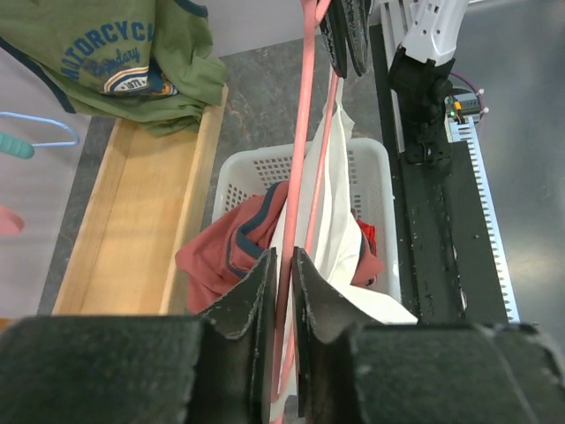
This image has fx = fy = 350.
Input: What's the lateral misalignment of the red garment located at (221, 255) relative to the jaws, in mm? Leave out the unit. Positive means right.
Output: -91
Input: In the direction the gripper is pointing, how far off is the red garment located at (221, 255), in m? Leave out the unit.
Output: 0.181
